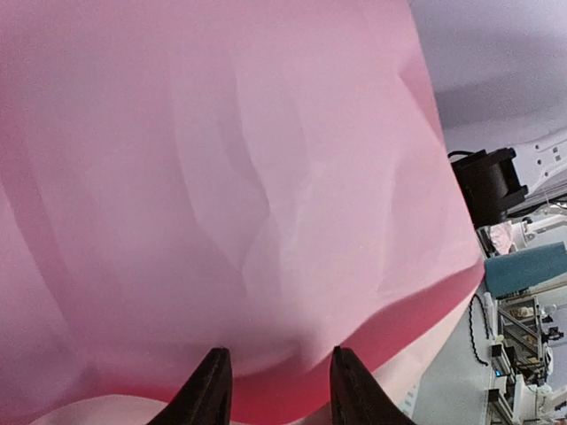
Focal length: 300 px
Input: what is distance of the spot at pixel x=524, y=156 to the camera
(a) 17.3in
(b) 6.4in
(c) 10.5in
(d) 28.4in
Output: c
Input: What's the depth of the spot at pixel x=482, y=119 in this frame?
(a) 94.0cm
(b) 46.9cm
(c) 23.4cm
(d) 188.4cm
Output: b
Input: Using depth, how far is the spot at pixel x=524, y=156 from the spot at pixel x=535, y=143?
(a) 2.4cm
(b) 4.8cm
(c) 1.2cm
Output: a
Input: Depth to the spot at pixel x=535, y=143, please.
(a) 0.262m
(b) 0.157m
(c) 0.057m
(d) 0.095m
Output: a
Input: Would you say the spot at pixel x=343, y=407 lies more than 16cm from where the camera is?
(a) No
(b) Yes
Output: a
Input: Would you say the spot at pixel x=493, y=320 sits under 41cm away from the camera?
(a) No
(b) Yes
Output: a
